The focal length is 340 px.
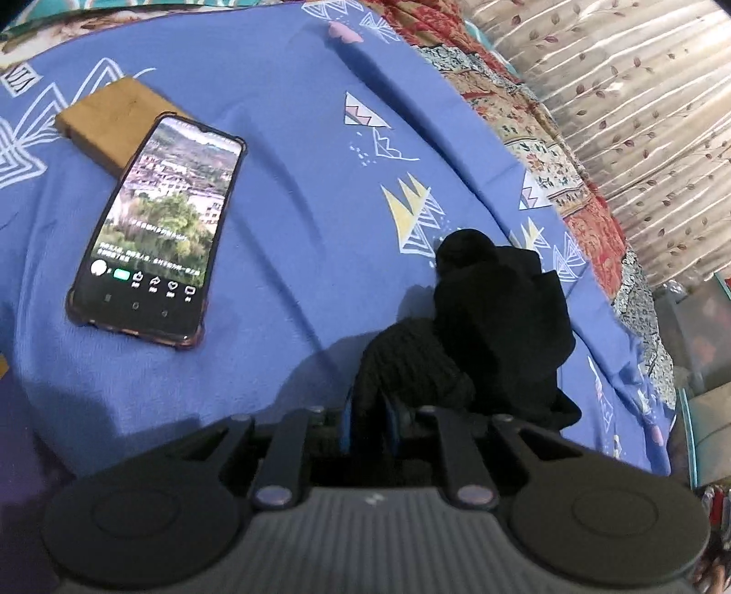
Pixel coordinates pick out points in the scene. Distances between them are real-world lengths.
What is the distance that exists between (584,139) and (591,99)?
17.9cm

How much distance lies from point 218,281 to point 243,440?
0.123m

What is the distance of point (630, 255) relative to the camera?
85.7cm

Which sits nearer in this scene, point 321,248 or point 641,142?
point 321,248

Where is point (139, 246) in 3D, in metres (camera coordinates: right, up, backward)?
(-0.123, 0.035, -0.146)

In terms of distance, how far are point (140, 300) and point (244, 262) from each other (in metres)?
0.069

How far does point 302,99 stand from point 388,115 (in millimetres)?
176

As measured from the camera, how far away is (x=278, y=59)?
32.0 centimetres

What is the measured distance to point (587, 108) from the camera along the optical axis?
93.0cm

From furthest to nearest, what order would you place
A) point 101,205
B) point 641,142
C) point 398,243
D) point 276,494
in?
point 641,142, point 398,243, point 101,205, point 276,494

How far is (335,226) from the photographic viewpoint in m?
0.251

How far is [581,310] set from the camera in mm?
562

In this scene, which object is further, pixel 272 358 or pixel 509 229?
pixel 509 229

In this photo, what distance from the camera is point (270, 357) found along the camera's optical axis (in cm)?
18.0

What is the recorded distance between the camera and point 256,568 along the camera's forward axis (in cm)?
3.9

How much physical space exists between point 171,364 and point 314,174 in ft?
0.622

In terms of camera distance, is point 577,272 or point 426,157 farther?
point 577,272

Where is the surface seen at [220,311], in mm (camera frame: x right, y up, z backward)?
(-83, 1, -172)

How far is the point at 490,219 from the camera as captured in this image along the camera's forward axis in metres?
0.499

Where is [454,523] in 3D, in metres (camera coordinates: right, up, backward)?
(0.014, -0.037, -0.051)

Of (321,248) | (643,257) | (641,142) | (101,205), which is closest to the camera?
(101,205)

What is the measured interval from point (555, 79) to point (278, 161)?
125.5 cm

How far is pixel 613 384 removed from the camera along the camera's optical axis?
1.957ft
